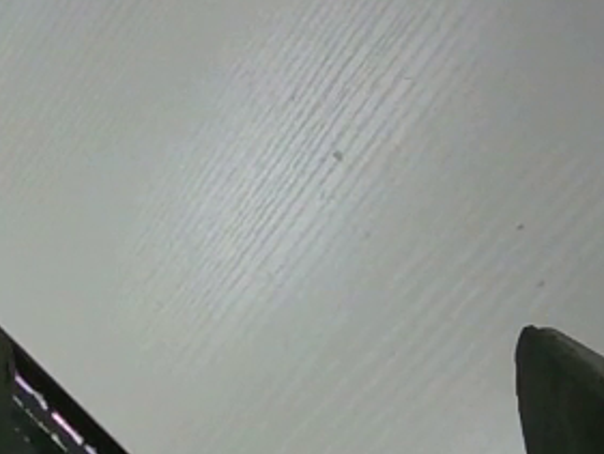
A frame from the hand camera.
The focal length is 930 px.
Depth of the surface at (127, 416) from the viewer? It's about 37.9 cm away.
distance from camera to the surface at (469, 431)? That's 33.3 cm.
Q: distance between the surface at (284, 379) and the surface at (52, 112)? roughly 14.5 cm
